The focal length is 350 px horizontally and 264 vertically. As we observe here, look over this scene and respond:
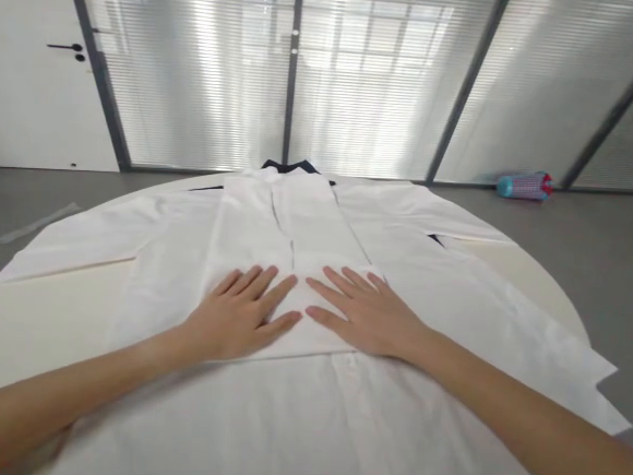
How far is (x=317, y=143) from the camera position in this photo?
16.759ft

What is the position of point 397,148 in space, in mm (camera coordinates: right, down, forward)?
(1517, -2211, 6285)

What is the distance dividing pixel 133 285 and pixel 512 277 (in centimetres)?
54.6

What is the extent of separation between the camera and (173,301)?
1.472 ft

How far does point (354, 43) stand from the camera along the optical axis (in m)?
6.195

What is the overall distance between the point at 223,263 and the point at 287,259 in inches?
3.65

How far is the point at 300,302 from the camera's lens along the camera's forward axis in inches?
17.10

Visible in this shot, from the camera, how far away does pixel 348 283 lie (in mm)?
478

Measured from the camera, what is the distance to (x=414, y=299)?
0.479 m

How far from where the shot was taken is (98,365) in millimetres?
323

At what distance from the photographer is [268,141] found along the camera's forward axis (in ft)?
16.745

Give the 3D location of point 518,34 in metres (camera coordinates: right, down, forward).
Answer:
(1.784, -2.364, 2.799)

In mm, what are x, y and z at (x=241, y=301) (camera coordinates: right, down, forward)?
(-89, 97, 424)

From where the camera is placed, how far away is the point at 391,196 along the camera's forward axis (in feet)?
2.404
